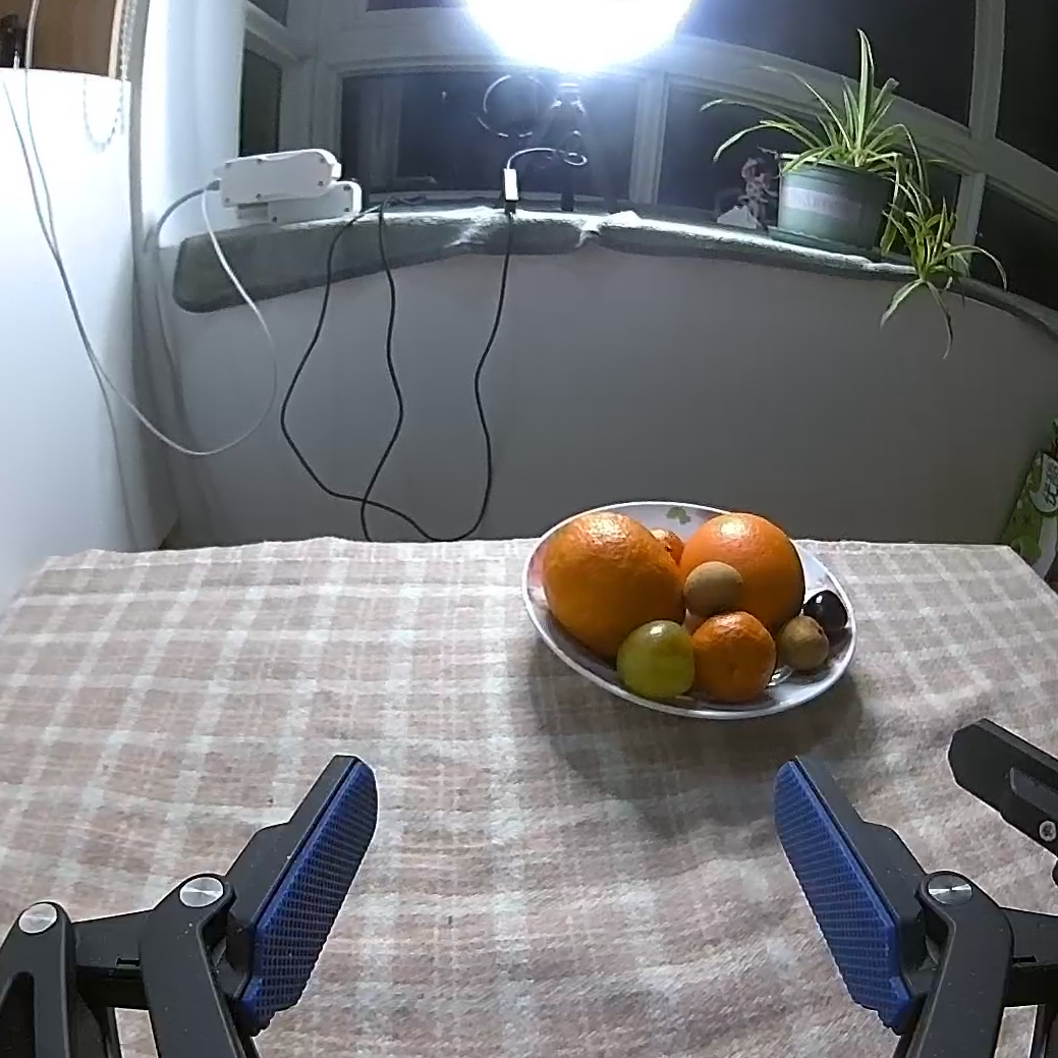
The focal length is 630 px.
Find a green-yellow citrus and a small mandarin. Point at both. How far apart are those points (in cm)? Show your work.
Green-yellow citrus: at (656, 660), depth ≈ 25.4 cm
Small mandarin: at (733, 654), depth ≈ 26.1 cm
Offset in the image plane ≈ 3.4 cm
Depth offset = 26.1 - 25.4 = 0.7 cm
Distance = √(offset in the image plane² + depth offset²) = √(3.4² + 0.7²) = 3.5 cm
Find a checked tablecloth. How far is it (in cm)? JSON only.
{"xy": [231, 692], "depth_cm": 28.2}
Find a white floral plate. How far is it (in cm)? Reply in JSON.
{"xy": [832, 668], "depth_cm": 28.5}
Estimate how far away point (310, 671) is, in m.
0.300
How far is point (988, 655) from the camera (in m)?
0.351
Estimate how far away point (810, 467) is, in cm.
73.3
